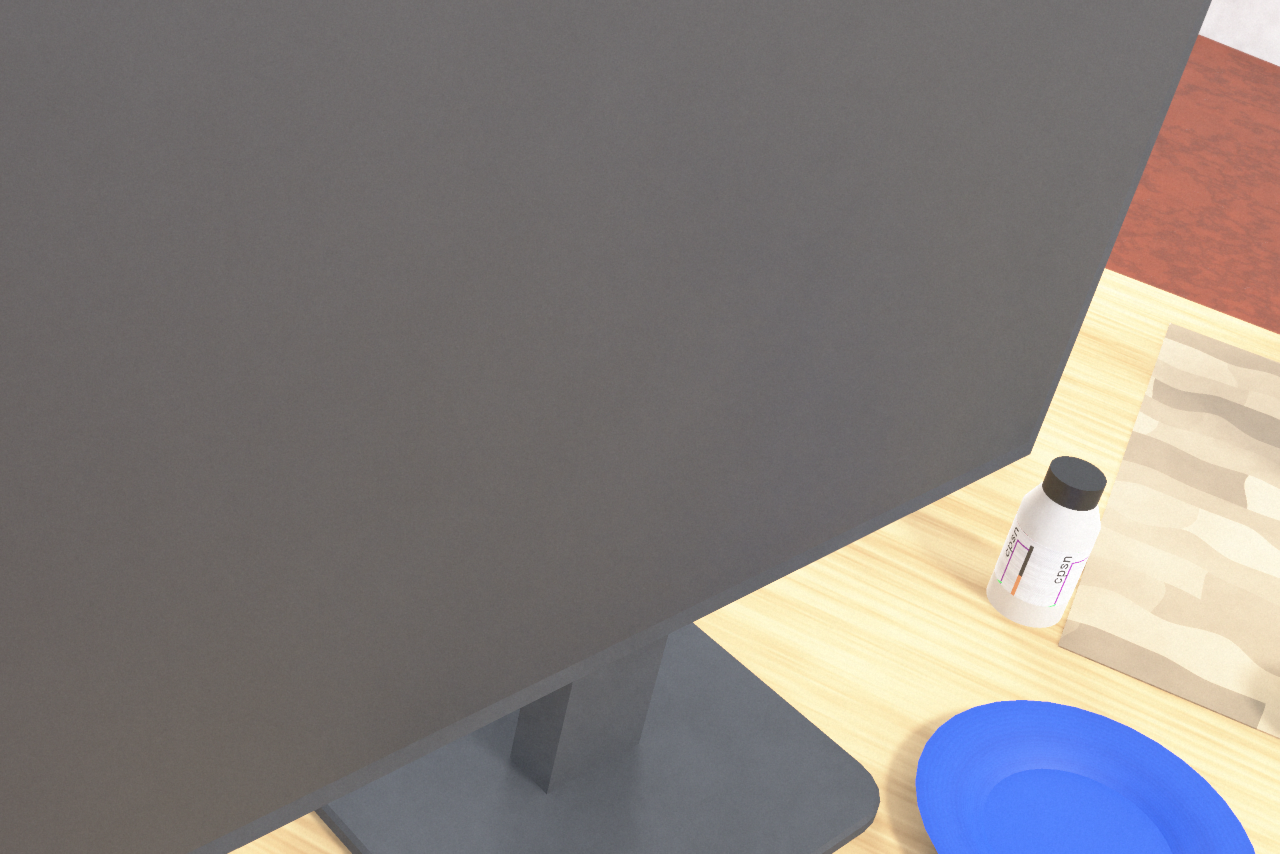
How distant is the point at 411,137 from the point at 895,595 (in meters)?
0.52

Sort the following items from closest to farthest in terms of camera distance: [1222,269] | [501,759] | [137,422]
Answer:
[137,422] → [501,759] → [1222,269]

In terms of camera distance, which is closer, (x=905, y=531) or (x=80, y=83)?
(x=80, y=83)

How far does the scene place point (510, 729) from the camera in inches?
28.91

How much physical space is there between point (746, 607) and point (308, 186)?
1.576ft

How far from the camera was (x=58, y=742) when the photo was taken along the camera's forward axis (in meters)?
0.46

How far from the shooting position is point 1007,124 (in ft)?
2.14

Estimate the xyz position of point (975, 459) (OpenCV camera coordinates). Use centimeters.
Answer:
(16.4, 1.6, 80.9)

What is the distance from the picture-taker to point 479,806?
694mm

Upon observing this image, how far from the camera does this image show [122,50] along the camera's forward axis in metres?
0.36

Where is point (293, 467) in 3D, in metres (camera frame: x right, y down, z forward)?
(-0.099, 0.012, 0.471)

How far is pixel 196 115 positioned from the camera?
1.259 feet

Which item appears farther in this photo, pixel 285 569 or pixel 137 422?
pixel 285 569

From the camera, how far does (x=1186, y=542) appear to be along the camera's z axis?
98.0 centimetres

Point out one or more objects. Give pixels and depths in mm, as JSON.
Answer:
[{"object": "bottle", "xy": [1048, 544], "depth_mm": 856}]

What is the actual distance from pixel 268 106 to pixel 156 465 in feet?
0.33

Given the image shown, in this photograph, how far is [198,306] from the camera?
415 millimetres

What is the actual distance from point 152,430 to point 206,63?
0.10 meters
